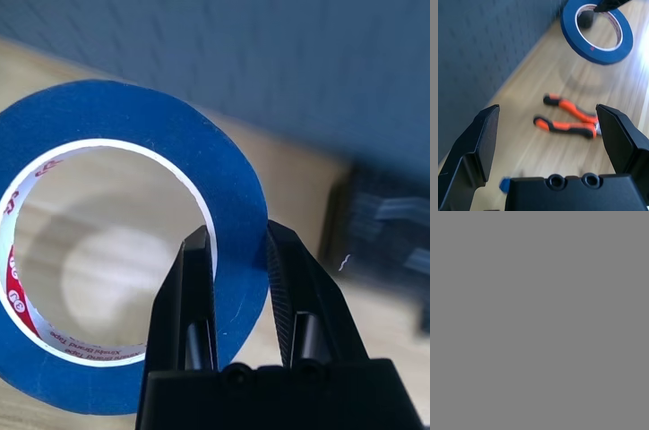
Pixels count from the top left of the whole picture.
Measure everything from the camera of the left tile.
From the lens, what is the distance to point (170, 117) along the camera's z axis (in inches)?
5.07

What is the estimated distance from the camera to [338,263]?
255 mm

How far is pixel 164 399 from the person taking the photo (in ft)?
0.20

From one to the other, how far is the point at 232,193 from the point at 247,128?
5.63 inches

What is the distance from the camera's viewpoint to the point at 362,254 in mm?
256

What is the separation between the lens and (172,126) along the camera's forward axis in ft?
0.42

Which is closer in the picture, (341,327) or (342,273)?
(341,327)

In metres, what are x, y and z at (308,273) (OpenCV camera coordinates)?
(0.028, 0.017, 0.103)

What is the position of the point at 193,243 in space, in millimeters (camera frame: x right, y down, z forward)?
(-7, 10, 120)

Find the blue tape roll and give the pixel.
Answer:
[98,250]

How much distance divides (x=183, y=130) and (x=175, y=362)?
81mm

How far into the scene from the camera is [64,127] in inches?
4.85

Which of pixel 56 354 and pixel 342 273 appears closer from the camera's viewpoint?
pixel 56 354

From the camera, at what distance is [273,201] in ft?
0.82

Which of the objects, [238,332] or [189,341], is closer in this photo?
[189,341]

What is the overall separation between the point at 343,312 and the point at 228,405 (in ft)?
0.14

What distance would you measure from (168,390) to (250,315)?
0.07 metres

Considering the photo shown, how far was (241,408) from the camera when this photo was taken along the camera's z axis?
0.197 feet
